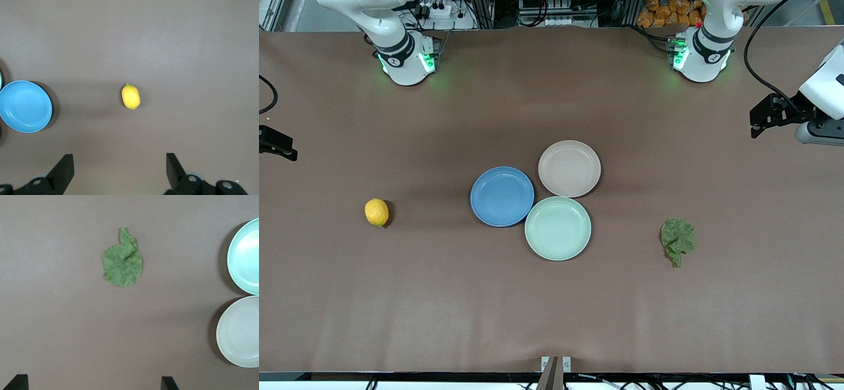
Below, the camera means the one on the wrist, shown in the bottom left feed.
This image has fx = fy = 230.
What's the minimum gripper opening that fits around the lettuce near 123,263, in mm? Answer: 106 millimetres
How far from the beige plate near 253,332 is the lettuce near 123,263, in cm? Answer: 40.2 centimetres
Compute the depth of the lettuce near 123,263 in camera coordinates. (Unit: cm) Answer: 58.8 centimetres
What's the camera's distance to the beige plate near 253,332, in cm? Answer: 61.3 centimetres
